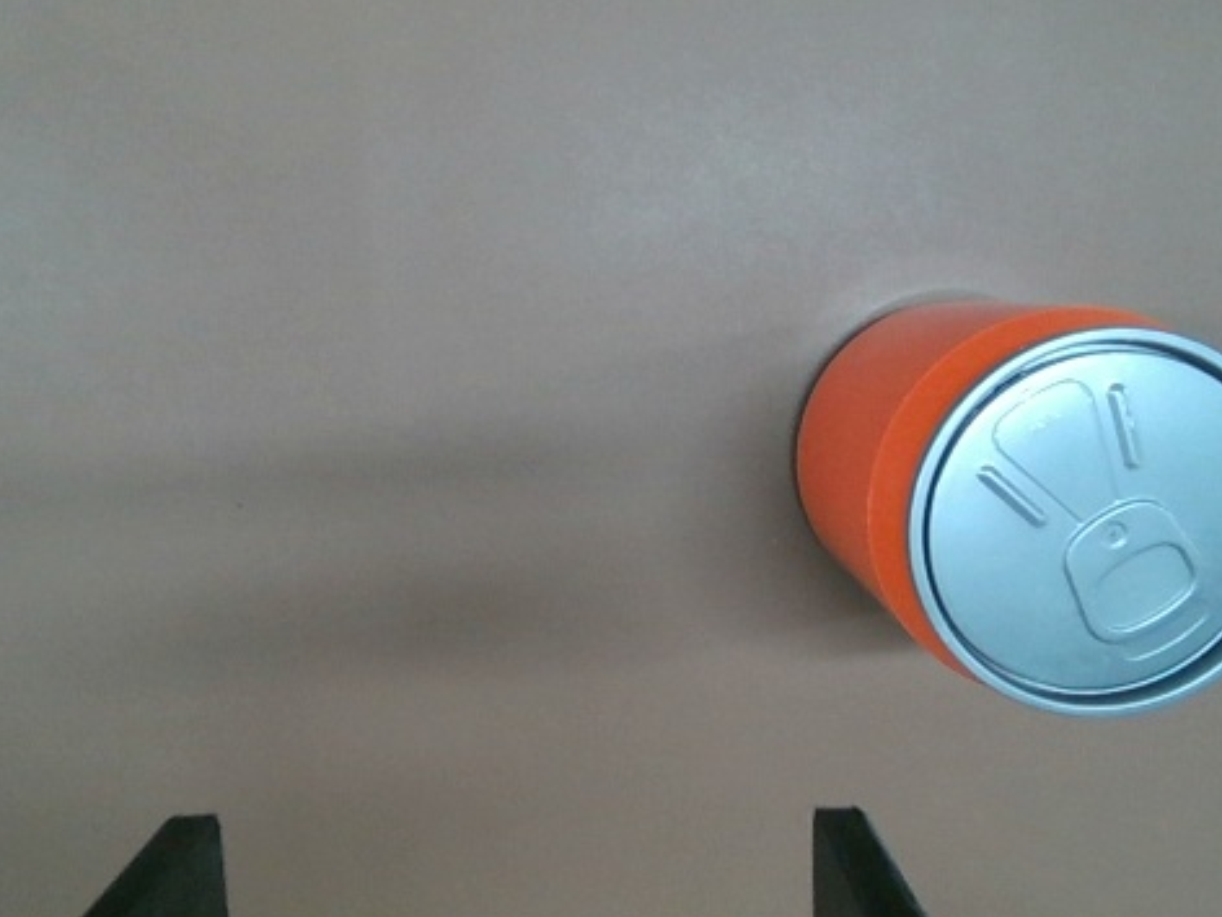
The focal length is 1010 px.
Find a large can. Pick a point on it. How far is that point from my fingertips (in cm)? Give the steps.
Where the fingertips would meet: at (520, 824), depth ≈ 16.4 cm
Large can: at (1065, 493), depth ≈ 41.3 cm
Forward = object depth - fingertip depth = 41.3 - 16.4 = 24.9 cm
Right of the fingertips ≈ 20.9 cm
Down from the fingertips ≈ -4.6 cm
Total distance = √(forward² + right² + down²) = √(24.9² + 20.9² + (-4.6)²) = 32.8 cm
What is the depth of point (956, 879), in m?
0.66
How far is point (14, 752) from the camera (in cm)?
66.1
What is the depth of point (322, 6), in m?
0.57
